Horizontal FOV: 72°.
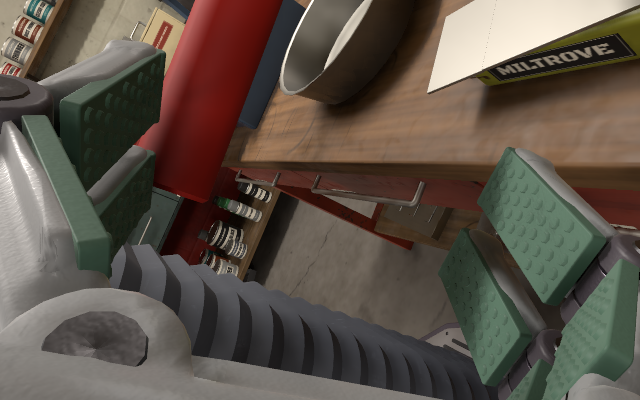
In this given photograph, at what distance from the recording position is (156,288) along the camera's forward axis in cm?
49.2

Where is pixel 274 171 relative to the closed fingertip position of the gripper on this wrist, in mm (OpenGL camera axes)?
(-105, 61, -874)

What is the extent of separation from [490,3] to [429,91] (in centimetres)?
7.9

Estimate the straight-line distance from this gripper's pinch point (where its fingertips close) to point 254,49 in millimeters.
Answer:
55

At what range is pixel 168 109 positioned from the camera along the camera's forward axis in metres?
0.14

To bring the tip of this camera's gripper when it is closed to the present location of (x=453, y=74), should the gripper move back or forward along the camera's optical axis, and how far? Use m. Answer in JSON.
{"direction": "forward", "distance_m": 0.216}

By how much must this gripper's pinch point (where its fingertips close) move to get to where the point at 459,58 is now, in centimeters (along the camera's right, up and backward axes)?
(11.0, 10.8, -21.8)

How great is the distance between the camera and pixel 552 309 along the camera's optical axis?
1153 mm

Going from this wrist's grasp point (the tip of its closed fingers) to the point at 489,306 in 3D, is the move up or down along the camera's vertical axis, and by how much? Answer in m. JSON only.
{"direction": "down", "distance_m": 0.033}

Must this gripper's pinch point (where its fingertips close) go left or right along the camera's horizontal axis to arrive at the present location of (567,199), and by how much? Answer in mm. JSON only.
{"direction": "right", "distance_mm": 58}

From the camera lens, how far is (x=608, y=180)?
0.909ft

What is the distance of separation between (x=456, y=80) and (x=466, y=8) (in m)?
0.07

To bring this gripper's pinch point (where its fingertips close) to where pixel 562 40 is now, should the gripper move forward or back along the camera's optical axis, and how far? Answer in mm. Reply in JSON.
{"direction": "forward", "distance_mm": 148}

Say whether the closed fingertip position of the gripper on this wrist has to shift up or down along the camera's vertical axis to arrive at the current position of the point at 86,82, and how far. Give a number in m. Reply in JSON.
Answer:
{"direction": "up", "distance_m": 0.019}

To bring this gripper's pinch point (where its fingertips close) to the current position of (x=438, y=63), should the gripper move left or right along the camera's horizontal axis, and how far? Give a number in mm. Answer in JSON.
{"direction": "right", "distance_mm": 99}

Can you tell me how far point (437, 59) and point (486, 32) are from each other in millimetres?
48

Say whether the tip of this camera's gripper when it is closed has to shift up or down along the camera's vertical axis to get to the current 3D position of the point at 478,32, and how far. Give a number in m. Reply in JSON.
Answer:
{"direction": "up", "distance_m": 0.126}

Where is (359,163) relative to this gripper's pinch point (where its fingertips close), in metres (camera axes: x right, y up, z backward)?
(0.045, 0.038, -0.375)

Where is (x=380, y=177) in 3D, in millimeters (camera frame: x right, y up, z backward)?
(87, 32, -627)

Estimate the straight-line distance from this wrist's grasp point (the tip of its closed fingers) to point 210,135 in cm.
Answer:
4.2
